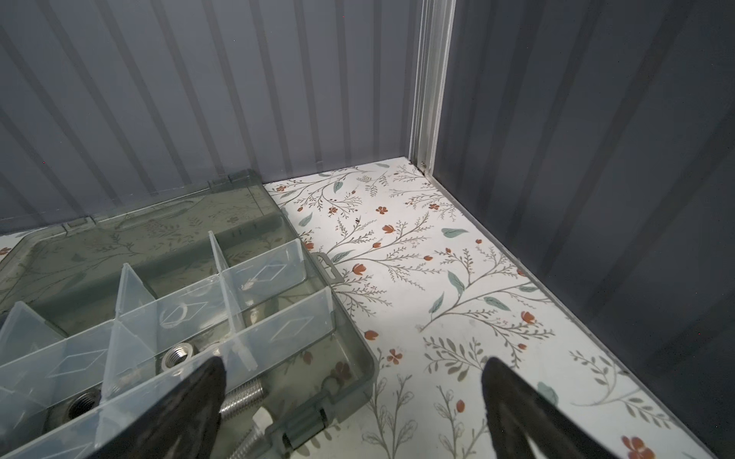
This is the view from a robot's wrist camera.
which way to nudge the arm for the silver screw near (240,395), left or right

Left!

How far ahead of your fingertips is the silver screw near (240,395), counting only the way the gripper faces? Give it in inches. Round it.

About 2 in, forward only.

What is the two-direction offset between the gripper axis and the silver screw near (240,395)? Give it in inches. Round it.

Go 3 in left and 4 in down.

